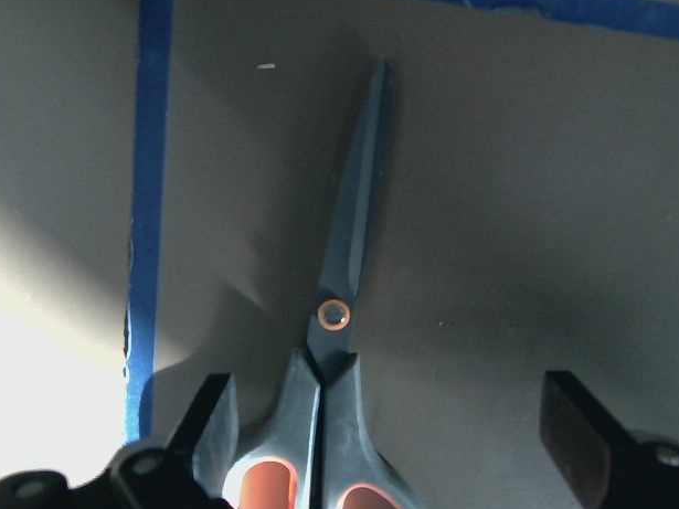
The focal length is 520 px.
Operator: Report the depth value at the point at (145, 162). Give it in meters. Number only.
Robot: 0.170
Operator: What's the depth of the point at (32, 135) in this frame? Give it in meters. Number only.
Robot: 0.169
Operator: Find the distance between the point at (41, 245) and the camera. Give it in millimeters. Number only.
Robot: 177
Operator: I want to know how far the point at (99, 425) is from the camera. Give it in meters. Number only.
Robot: 0.192
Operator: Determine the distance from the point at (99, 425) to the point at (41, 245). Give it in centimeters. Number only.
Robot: 6.9
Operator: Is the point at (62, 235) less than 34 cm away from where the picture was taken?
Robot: yes
